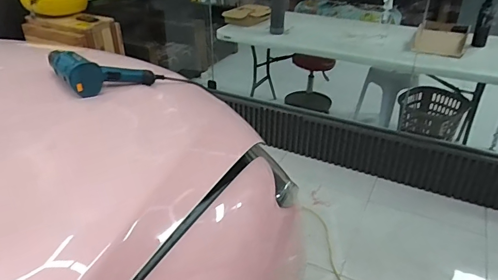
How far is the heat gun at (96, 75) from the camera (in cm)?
99.4
